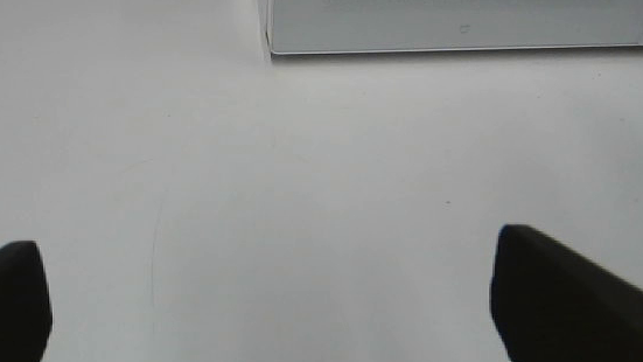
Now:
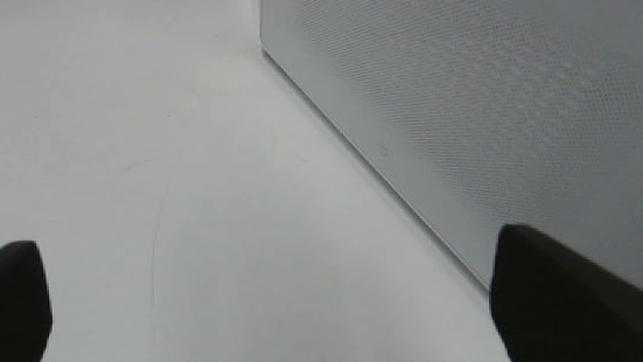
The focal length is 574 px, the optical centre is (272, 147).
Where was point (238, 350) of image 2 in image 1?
[239, 351]
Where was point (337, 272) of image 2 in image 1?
[338, 272]
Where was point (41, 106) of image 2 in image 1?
[41, 107]
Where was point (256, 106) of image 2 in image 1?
[256, 107]
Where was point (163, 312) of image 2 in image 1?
[164, 312]
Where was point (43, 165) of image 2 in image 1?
[44, 165]
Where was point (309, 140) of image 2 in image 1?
[309, 141]
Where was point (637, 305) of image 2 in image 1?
on the gripper
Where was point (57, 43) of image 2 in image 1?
[57, 44]
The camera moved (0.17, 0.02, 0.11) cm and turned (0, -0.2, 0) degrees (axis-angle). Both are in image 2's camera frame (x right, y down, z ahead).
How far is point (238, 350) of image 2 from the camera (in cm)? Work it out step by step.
In image 1: (239, 351)
Lens distortion: small
Corrected for the turn = (239, 351) rotated by (0, 0.2, 0) degrees = (241, 351)
Disparity in x = 241 - 238 = 3 px, too small to triangulate
Depth ≈ 36.6 cm
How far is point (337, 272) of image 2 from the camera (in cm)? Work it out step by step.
In image 1: (338, 272)
Lens distortion: small
Corrected for the turn = (338, 272) rotated by (0, 0.2, 0) degrees = (340, 272)
Disparity in x = 340 - 337 = 3 px, too small to triangulate
Depth ≈ 40.4 cm
